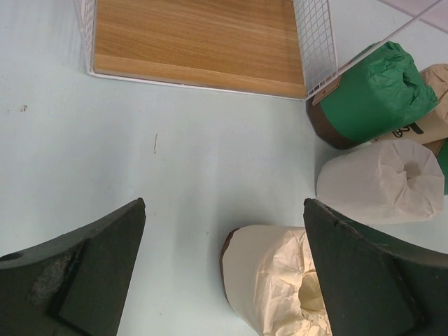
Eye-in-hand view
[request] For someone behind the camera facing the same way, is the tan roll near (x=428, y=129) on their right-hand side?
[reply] yes
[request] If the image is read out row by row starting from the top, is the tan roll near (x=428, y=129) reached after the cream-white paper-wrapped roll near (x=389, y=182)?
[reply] no
